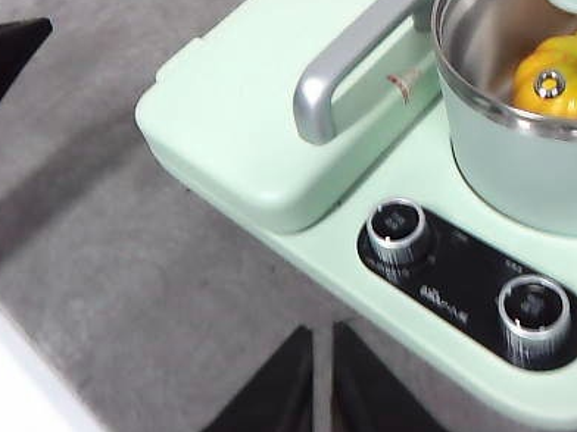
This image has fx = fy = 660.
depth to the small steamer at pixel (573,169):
0.301 m
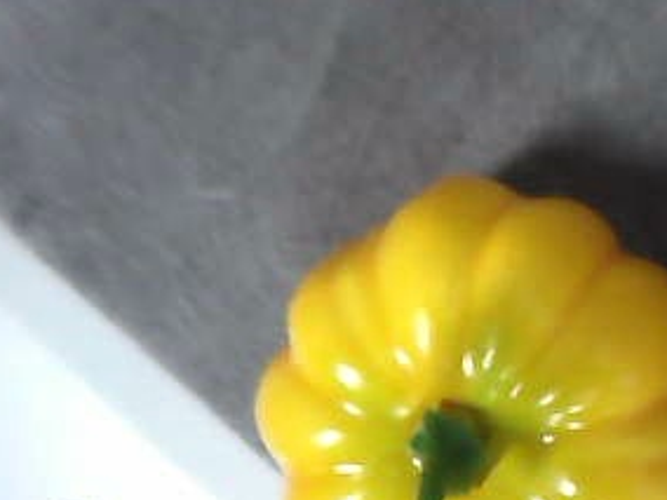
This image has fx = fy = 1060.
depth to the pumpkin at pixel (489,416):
0.167 m
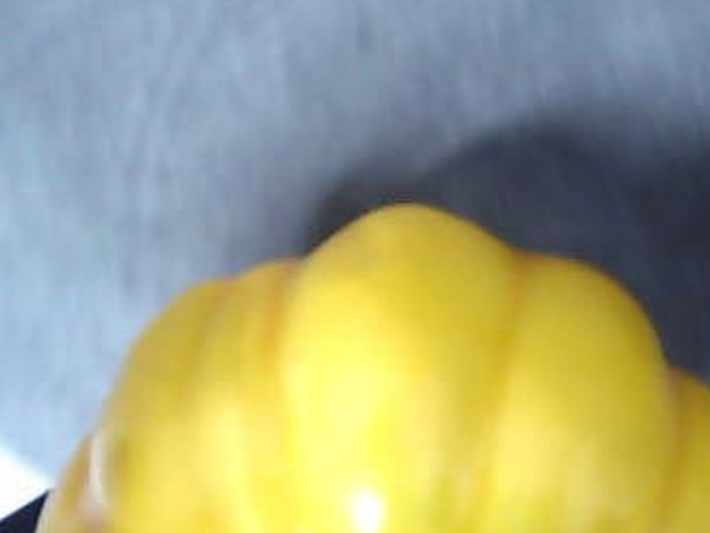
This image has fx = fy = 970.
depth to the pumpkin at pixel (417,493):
0.080 m
